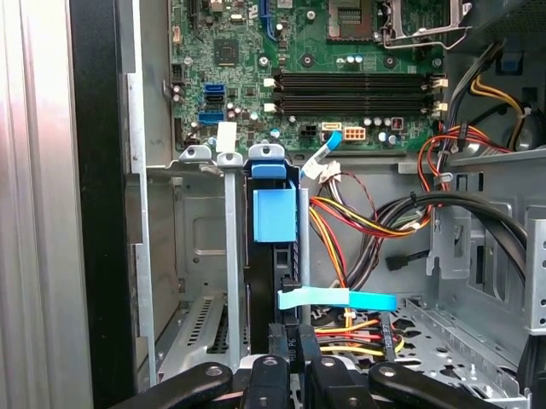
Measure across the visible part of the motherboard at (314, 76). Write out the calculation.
Physical size ~ 23.5 cm
Edges: (171, 76), (443, 76)
Apparent size = 443 - 171 = 272 px
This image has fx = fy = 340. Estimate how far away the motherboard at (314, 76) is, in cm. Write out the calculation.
Distance = focal length * physical size / apparent size = 340 * 23.5 / 272 = 29.4 cm
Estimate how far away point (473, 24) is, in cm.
27.3
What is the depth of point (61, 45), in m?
0.304
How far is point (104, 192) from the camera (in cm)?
14.5
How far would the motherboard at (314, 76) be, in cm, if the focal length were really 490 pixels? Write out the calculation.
Distance = focal length * physical size / apparent size = 490 * 23.5 / 272 = 42.3 cm
